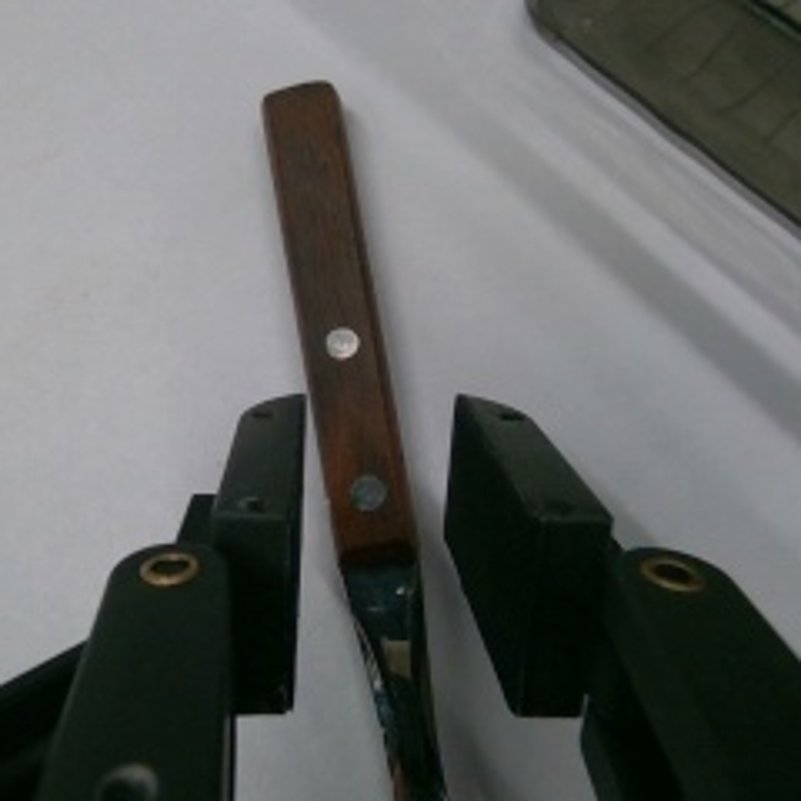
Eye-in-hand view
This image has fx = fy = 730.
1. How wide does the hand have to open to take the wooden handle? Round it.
1 centimeter
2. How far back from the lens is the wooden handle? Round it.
11 centimeters
